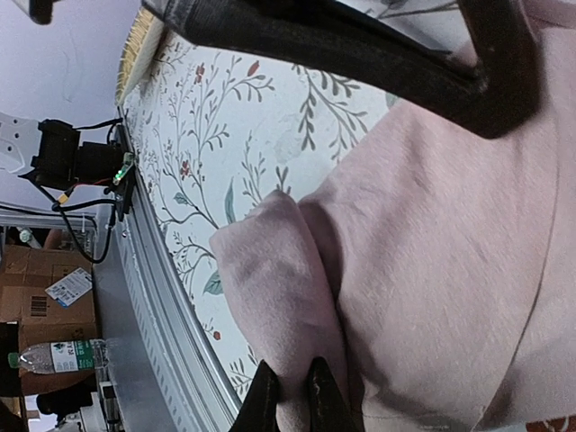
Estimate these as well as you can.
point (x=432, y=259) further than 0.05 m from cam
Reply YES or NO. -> YES
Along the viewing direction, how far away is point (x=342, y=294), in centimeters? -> 9.3
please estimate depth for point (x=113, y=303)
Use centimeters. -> 42.4
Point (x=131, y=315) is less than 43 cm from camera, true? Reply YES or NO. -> YES
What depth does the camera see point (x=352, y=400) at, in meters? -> 0.087
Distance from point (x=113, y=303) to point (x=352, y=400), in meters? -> 0.461
